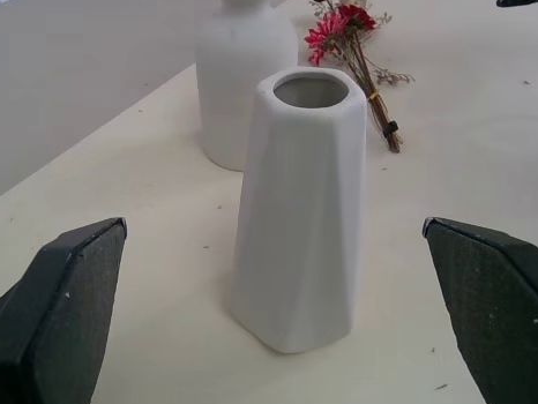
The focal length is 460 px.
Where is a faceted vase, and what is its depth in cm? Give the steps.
Location: (301, 211)
Opposite edges: (240, 203), (361, 217)
Apparent span = sqrt((361 - 240)^2 + (217 - 203)^2) = 122 px
Actual span: about 5.5 cm
Depth = focal length * actual span / apparent span = 460 * 5.5 / 122 = 20.7 cm
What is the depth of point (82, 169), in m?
0.375
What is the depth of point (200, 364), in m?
0.244
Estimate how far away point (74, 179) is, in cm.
36.5
